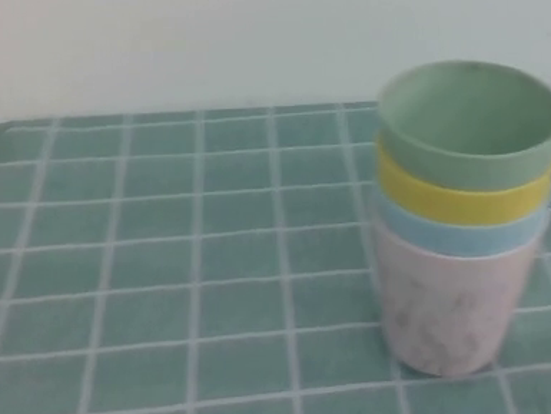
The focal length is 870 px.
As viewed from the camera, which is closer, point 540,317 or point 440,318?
point 440,318

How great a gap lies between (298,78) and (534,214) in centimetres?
32.0

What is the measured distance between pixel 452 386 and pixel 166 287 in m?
0.168

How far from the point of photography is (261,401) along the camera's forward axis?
423mm

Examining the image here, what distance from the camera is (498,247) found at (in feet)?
1.182

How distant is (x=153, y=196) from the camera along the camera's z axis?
566 mm

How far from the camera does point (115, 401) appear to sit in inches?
16.89

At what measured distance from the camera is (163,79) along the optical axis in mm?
644

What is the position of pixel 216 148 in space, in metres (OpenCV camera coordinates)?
(-0.041, -0.041, 0.610)

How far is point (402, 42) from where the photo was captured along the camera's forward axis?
0.634 metres

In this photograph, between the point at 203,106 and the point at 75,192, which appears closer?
the point at 75,192

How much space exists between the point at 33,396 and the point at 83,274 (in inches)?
3.51

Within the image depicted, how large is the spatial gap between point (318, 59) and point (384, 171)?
0.288 meters

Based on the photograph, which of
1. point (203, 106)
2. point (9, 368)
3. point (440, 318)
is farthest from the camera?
point (203, 106)

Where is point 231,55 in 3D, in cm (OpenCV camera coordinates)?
(-3.2, -11.1, 63.4)

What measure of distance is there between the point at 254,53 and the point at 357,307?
240 mm

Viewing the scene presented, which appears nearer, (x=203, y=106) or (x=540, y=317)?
(x=540, y=317)

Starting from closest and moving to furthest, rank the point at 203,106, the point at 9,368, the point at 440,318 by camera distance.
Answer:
the point at 440,318 → the point at 9,368 → the point at 203,106

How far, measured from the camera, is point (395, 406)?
41.7cm

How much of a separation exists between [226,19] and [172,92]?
7.2 centimetres

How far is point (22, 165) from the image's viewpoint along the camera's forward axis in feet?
1.970

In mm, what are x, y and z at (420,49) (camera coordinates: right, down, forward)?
(108, -118, 639)

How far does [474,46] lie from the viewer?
640 millimetres
